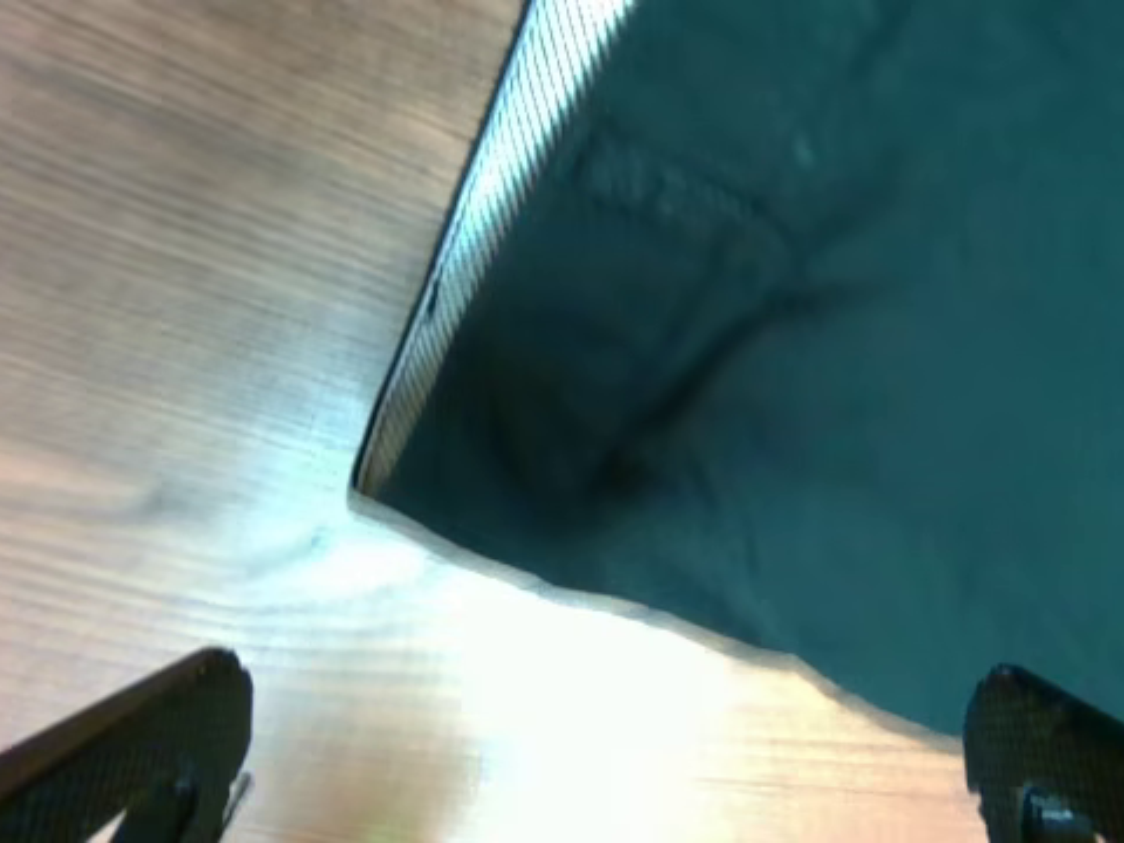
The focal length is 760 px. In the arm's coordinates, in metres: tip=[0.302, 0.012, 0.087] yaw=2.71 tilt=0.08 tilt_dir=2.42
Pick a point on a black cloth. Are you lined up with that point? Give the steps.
Black cloth: pixel (895, 399)
Spot straight below the gripper: (578, 377)
Gap right in the image ≈ 0.080 m
Gap up in the image ≈ -0.008 m
Image right, in the arm's axes = (cos(yaw), sin(yaw)) = (cos(2.71), sin(2.71)) = (-0.908, 0.418)
Image up, in the arm's axes = (-sin(yaw), cos(yaw)) = (-0.418, -0.908)
Move = gap right × image right + gap up × image up = 0.080 × (-0.908, 0.418) + (-0.008) × (-0.418, -0.908) = (-0.069, 0.041) m
Goal = tip + move = (0.302, 0.012) + (-0.069, 0.041) = (0.233, 0.053) m
Distance to move = √((-0.069)² + 0.041²) = 0.080 m
Lined up (within 0.02 m)? 0.080 ≥ 0.02, so no
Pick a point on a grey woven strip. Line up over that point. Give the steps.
Grey woven strip: pixel (509, 148)
Spot straight below the gripper: (578, 377)
Gap right in the image ≈ -0.014 m
Gap up in the image ≈ 0.052 m
Image right, in the arm's axes = (cos(yaw), sin(yaw)) = (cos(2.71), sin(2.71)) = (-0.908, 0.418)
Image up, in the arm's axes = (-sin(yaw), cos(yaw)) = (-0.418, -0.908)
Move = gap right × image right + gap up × image up = -0.014 × (-0.908, 0.418) + 0.052 × (-0.418, -0.908) = (-0.009, -0.053) m
Goal = tip + move = (0.302, 0.012) + (-0.009, -0.053) = (0.293, -0.041) m
Distance to move = √((-0.009)² + (-0.053)²) = 0.054 m
Lined up before moving (within 0.02 m)? 0.054 ≥ 0.02, so no
